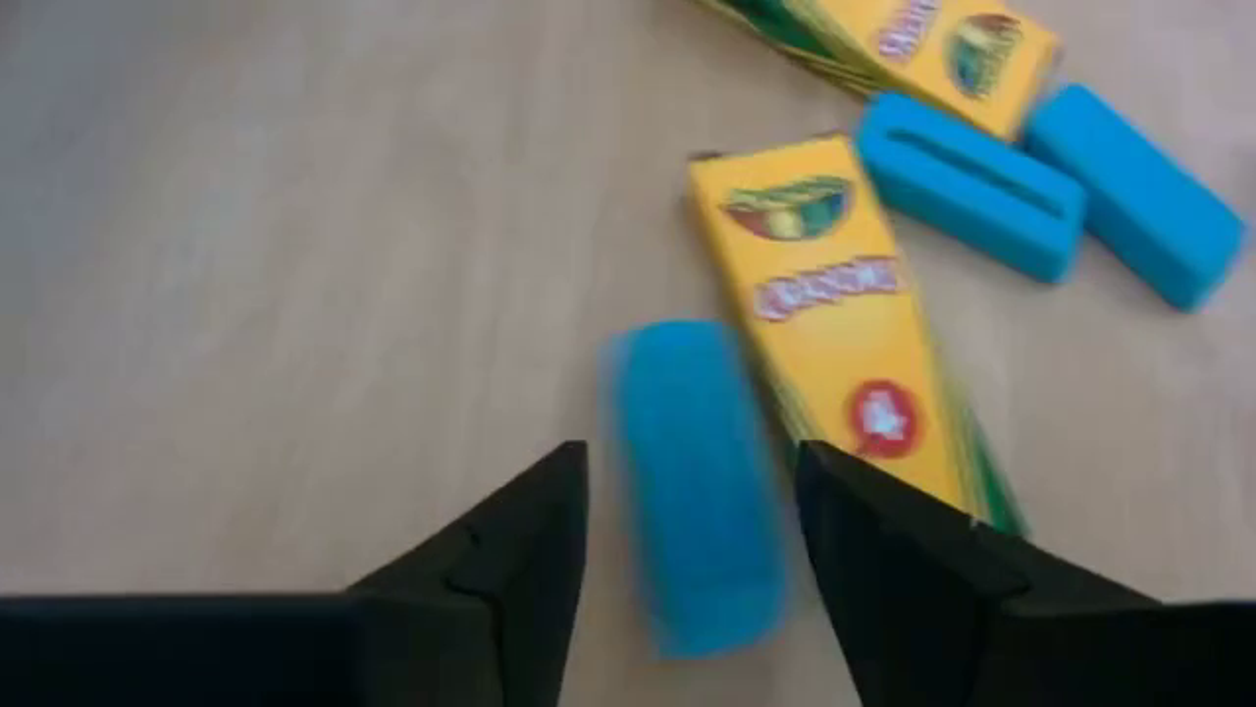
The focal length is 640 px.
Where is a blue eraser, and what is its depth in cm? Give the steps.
Pixel: (685, 489)
Endpoints: (672, 321), (729, 650)
Size in pixels = √((729 − 672)² + (650 − 321)²) = 334 px
Actual size ≈ 6.0 cm
Depth = focal length × actual size / size in pixels = 640 × 6.0 / 334 = 11.5 cm
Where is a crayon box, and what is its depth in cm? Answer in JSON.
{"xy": [852, 354], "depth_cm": 12.2}
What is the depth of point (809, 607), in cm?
11.8
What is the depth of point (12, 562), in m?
0.109
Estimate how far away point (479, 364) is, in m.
0.127
